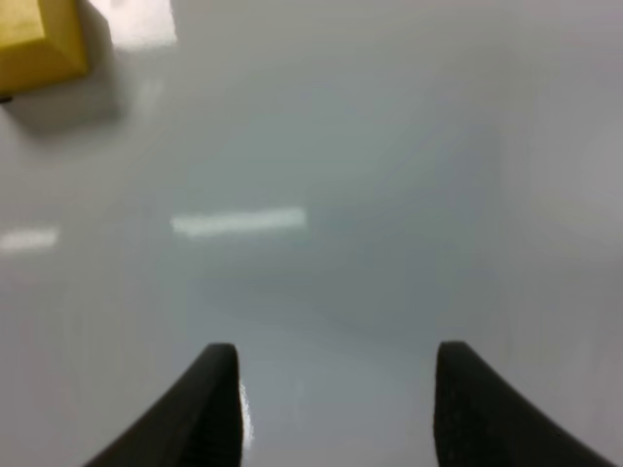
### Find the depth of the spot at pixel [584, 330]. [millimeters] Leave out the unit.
254

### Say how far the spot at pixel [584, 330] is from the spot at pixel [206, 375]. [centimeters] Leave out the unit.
20.3

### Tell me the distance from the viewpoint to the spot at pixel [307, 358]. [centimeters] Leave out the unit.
25.3

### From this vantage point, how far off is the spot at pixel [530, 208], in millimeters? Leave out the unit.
255

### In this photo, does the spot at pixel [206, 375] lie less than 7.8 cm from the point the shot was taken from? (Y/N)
N

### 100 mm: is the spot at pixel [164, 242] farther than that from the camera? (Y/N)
Y

